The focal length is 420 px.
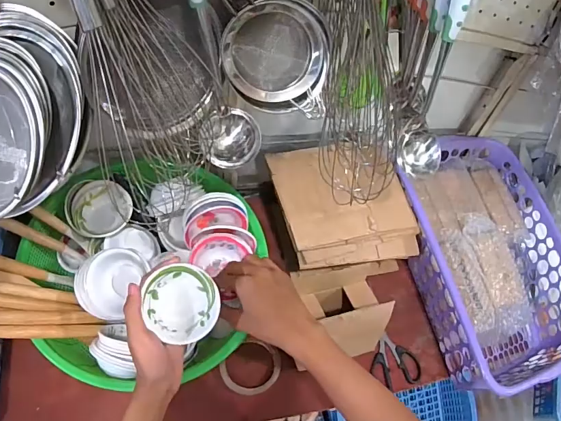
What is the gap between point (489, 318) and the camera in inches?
23.56

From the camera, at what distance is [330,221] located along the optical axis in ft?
1.958

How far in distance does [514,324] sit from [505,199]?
0.254m

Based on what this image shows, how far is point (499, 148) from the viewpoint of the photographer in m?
0.786

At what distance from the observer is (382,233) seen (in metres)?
0.614

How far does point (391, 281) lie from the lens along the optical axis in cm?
73.9

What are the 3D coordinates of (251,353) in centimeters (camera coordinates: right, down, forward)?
(-4.0, 21.6, 61.4)

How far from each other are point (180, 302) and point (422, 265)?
425 millimetres

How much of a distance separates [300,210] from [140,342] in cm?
29.6

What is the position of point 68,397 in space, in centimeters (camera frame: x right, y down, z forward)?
(-31.6, 28.9, 53.6)

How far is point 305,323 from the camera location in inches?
18.18

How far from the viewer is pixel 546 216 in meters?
0.715

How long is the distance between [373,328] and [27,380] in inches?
21.13

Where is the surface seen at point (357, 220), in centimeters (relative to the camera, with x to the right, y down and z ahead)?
(11.2, 1.3, 60.4)

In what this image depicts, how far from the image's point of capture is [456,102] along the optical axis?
751 mm

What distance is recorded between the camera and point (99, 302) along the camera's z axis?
45.4 centimetres
